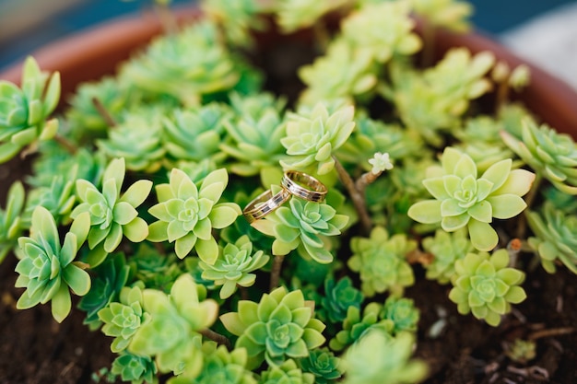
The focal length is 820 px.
Input: Relative to the camera, is the tiny succulent sprout at <472, 196> farther off than the spot at pixel <450, 110>?
A) Yes
B) No
Output: B) No
Input: What's the camera's distance to the plant stem at <354, 196>?
A) 13.7 centimetres
B) 36.4 centimetres
C) 22.4 centimetres
Output: B) 36.4 centimetres
Input: Give me the depth of the spot at pixel <411, 188>.
A) 37.9 centimetres
B) 77.7 centimetres
Output: A) 37.9 centimetres
